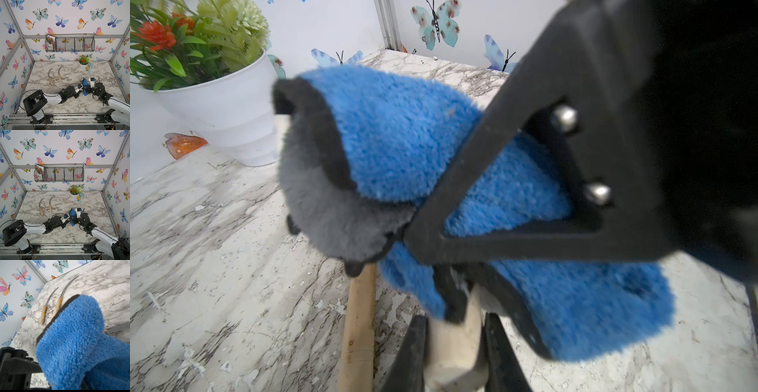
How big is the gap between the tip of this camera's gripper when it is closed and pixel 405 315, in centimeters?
11.4

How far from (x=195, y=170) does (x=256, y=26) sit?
22.1 centimetres

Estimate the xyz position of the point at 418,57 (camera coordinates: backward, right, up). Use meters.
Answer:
(-0.542, -0.071, 0.329)

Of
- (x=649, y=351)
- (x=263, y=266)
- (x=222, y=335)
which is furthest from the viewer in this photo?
(x=263, y=266)

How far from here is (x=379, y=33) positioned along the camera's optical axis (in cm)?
59.5

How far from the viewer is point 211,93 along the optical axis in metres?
0.235

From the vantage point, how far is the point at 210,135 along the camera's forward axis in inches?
10.62

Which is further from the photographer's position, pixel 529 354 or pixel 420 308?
pixel 420 308

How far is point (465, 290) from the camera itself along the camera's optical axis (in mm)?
79

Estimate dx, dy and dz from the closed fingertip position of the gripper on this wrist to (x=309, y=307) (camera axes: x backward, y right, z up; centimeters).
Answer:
(-10.6, -12.7, -4.2)

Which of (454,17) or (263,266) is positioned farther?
(454,17)

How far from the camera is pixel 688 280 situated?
0.196m

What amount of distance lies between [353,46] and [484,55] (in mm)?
329

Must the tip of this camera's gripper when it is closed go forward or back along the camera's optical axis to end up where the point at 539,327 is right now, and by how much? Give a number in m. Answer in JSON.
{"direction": "back", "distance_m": 0.020}

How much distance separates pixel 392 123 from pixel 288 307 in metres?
0.223

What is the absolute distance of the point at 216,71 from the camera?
256mm

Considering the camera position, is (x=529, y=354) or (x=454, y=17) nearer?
(x=529, y=354)

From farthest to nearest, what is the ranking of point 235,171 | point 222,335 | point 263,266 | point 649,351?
point 235,171 > point 263,266 > point 222,335 > point 649,351

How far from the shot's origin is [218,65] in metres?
0.255

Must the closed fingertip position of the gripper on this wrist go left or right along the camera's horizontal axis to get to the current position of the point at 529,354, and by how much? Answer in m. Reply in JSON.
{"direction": "right", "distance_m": 0.064}

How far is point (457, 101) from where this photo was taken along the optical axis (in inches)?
2.65

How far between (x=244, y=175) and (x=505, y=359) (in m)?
0.407

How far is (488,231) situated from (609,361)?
0.588ft

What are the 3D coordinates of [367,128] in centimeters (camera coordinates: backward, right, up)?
(-6.0, -2.2, 1.8)

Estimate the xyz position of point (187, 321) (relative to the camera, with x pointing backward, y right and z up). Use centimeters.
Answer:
(-20.0, -23.7, -10.4)

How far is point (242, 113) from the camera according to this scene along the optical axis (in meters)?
0.265

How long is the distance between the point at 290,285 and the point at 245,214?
0.416 ft
